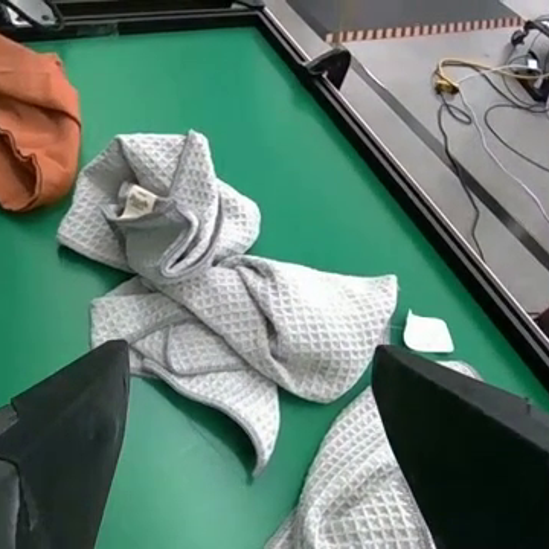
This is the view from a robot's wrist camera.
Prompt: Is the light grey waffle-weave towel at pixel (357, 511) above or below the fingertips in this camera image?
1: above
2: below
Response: 2

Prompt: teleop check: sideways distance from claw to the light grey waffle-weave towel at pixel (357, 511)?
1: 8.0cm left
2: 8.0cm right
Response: 2

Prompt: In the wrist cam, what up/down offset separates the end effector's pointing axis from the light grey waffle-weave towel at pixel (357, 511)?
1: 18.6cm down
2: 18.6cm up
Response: 1

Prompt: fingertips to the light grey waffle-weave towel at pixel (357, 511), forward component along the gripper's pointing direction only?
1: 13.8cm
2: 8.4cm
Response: 1

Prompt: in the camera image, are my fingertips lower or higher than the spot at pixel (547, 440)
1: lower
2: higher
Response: 2

